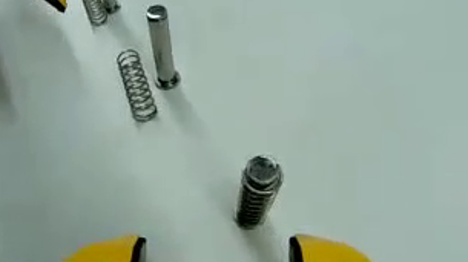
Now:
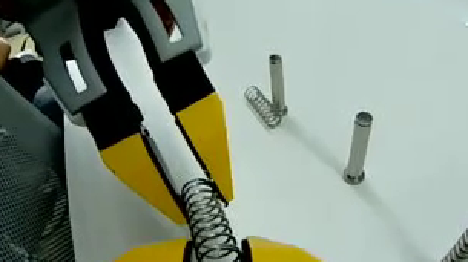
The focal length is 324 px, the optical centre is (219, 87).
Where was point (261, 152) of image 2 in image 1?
[80, 52]
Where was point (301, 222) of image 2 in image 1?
[99, 128]
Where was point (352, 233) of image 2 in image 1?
[149, 145]
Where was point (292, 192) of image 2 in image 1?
[98, 95]
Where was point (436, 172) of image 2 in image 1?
[271, 84]
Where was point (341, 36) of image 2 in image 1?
out of view
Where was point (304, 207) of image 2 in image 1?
[106, 112]
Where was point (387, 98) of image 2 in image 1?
out of view
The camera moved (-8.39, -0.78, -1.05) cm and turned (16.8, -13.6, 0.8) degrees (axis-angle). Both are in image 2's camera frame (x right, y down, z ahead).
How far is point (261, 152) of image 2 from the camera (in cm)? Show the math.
Same point in image 1: (80, 52)
Lens distortion: too large to triangulate
Depth ≈ 26.3 cm
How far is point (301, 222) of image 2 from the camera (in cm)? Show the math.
Same point in image 1: (99, 128)
Lens distortion: too large to triangulate
Depth ≈ 20.0 cm
